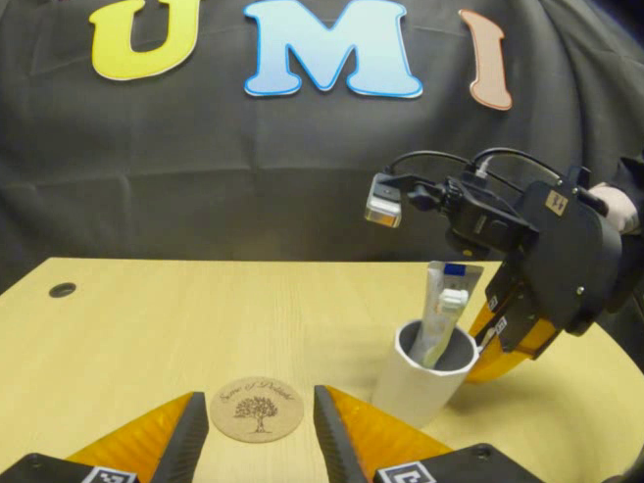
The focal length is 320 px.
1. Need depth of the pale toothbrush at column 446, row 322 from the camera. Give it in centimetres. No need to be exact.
25
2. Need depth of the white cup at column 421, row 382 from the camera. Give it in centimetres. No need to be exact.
25
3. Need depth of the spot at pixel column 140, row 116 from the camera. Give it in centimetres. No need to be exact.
61
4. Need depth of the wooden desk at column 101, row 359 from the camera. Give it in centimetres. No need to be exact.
31
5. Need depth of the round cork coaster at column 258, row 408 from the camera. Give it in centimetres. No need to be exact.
29
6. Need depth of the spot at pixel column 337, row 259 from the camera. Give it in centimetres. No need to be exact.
76
